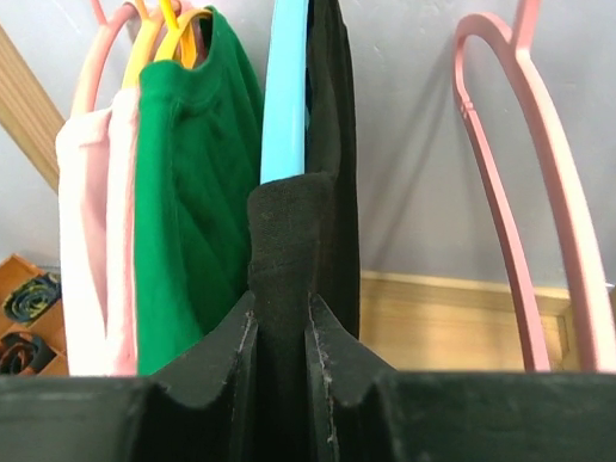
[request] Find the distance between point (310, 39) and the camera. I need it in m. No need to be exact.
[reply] 0.18 m
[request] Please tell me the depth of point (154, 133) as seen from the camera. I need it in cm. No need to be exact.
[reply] 22 cm
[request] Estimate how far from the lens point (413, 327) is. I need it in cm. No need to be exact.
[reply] 67 cm
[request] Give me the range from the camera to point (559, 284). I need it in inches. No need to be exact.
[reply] 27 in
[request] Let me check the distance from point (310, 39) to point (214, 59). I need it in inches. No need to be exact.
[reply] 6 in
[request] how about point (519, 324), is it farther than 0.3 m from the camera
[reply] No
